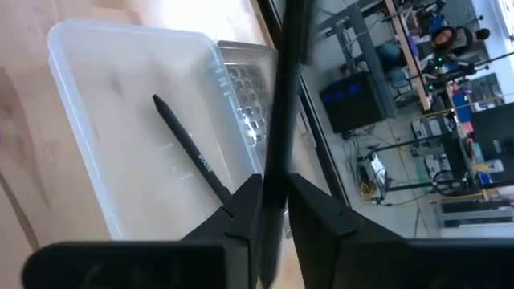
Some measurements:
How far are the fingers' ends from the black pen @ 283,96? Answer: 1.5 in
